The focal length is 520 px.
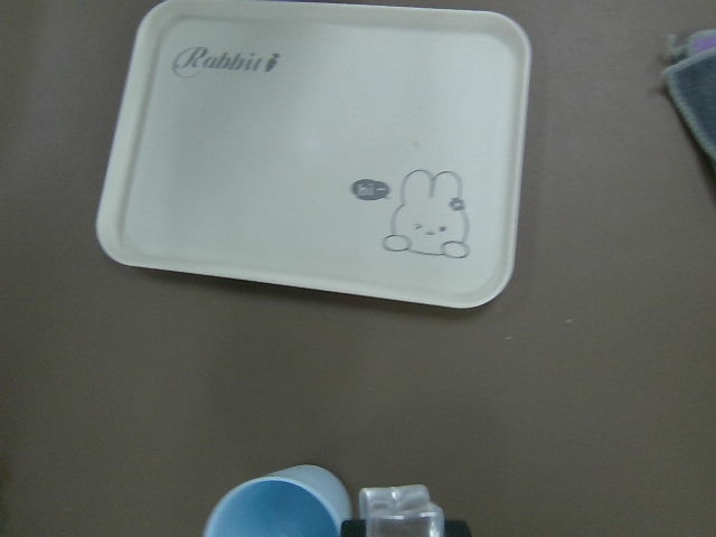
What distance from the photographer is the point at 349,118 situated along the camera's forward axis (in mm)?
392

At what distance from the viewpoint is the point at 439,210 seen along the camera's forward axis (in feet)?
1.218

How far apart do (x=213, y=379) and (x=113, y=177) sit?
0.178 m

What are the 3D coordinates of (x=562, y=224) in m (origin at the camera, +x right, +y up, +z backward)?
(0.141, 0.030, -0.360)

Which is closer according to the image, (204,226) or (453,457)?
(453,457)

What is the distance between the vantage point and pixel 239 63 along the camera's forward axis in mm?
411

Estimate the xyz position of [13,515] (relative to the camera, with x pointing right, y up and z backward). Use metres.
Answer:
(-0.251, -0.181, -0.373)

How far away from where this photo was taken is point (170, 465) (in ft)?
1.198

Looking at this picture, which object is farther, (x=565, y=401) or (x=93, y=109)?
(x=93, y=109)

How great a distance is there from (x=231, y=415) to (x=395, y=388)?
0.387 ft

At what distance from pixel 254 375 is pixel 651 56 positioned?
0.366 m

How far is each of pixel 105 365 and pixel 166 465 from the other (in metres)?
0.087

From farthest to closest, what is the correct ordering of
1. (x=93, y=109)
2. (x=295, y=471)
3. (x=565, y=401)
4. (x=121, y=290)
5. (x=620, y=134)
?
(x=93, y=109) → (x=121, y=290) → (x=620, y=134) → (x=565, y=401) → (x=295, y=471)

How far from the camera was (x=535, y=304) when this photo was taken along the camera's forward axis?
0.353 metres

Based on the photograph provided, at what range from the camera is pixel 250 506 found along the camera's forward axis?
0.306 metres

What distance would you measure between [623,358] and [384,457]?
17.1 cm

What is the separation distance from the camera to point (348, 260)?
0.373 metres

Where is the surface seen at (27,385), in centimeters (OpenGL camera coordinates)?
(-25.0, -8.9, -38.9)

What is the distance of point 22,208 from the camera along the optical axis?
0.415m

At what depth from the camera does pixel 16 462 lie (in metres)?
0.380

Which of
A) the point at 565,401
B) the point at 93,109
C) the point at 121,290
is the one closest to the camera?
the point at 565,401

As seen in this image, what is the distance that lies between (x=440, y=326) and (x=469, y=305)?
25 mm

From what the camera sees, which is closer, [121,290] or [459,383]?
[459,383]
